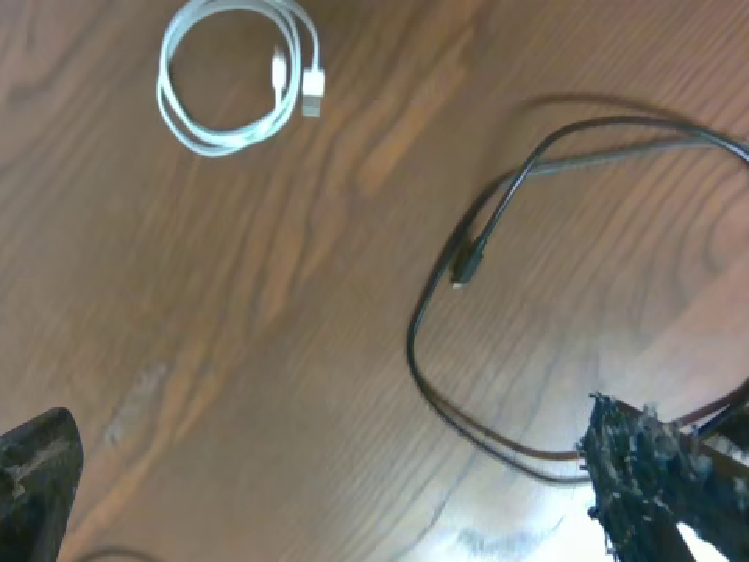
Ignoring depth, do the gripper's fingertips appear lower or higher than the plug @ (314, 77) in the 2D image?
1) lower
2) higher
1
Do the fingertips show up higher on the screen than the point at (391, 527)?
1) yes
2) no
1
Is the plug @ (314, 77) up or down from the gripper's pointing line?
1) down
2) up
2
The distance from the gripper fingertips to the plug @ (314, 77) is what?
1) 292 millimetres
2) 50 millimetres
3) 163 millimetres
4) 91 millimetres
1
